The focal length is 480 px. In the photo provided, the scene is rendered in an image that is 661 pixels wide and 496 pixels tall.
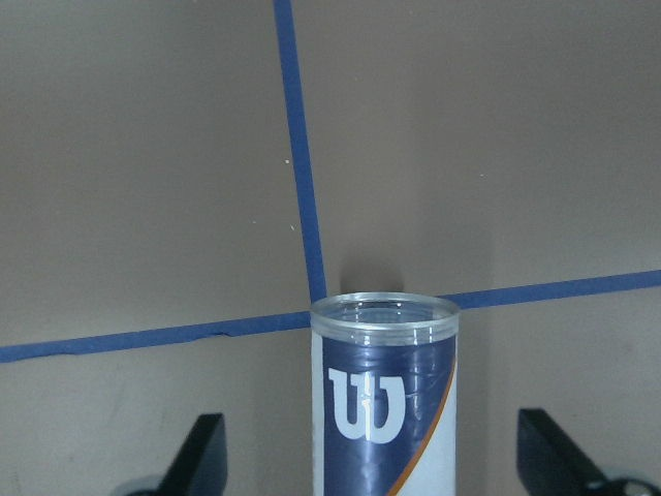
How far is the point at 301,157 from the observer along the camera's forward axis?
273mm

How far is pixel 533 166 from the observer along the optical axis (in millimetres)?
275

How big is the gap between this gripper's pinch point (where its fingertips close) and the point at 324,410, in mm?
64

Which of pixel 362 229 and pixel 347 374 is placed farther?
pixel 362 229

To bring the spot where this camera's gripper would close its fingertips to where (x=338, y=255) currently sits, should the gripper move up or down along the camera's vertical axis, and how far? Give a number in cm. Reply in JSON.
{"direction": "up", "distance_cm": 5.4}

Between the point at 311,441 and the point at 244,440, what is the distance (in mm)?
40

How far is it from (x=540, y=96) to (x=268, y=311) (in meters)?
0.199

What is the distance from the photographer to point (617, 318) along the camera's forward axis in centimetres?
28.1

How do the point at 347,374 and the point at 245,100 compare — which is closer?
the point at 347,374

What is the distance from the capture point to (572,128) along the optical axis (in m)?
0.274

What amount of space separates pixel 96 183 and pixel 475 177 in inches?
8.49

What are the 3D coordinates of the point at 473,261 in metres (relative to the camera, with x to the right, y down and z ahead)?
(0.082, 0.007, 0.278)

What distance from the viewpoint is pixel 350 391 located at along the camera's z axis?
211 mm

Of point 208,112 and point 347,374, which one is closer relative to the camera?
point 347,374

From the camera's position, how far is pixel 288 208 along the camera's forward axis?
0.899ft

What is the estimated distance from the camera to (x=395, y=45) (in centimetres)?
26.9

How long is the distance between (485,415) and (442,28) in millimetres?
225

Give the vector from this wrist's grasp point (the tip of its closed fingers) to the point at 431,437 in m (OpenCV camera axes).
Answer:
(0.032, 0.025, 0.052)

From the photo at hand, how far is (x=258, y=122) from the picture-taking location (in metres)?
0.271

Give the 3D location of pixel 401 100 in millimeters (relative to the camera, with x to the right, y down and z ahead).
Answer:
(39, -84, 272)

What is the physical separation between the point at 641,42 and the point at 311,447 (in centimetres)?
30.2

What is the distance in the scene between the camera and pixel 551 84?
0.272 m

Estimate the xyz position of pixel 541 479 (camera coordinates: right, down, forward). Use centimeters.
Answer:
(5.6, 6.2, 12.8)

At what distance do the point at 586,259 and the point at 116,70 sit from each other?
289 mm

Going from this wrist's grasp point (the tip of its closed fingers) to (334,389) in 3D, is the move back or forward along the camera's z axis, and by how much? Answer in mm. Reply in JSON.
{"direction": "forward", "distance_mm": 55}
